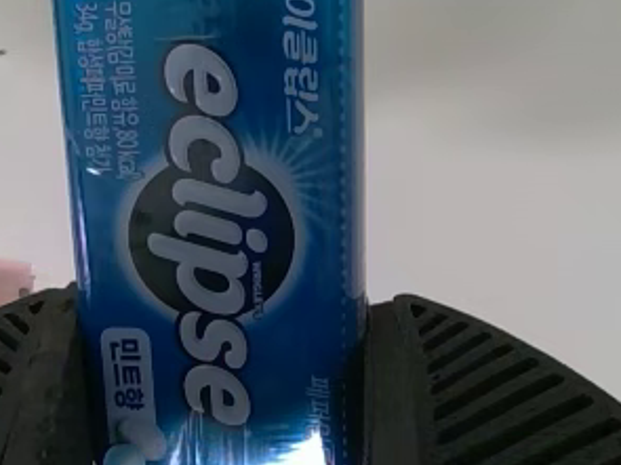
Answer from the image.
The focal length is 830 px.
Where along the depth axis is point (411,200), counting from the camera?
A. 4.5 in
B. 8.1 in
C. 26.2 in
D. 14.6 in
B.
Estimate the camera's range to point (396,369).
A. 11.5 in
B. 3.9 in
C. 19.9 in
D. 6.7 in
B.
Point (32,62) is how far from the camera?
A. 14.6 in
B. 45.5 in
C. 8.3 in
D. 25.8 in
C.
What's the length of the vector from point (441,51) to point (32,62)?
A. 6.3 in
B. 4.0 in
B.
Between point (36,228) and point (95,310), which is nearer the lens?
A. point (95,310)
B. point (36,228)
A.
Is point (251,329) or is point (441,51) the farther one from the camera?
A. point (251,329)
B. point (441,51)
B.
